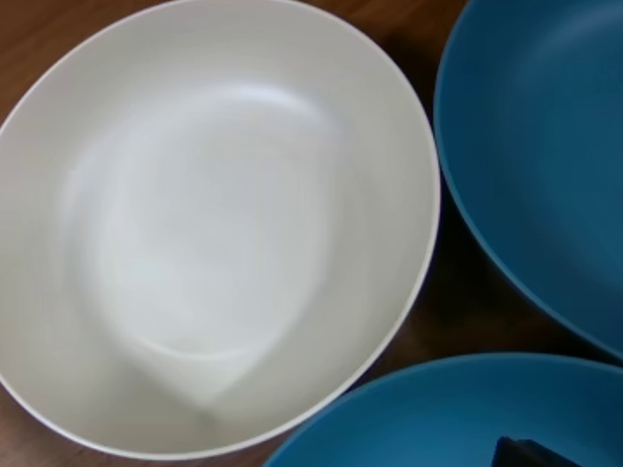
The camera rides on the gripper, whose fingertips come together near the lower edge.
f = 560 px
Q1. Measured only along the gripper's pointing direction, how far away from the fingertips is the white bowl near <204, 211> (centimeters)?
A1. Close to 18.9 centimeters.

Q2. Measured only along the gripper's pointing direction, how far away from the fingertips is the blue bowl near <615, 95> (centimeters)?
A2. Close to 18.1 centimeters.

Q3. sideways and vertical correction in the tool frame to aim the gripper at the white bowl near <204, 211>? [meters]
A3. Shift 0.017 meters left and 0.022 meters down.

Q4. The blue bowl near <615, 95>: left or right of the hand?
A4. right

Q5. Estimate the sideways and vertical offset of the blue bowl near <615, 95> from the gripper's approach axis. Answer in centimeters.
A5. The gripper should go 16.5 centimeters right and 3.5 centimeters up.

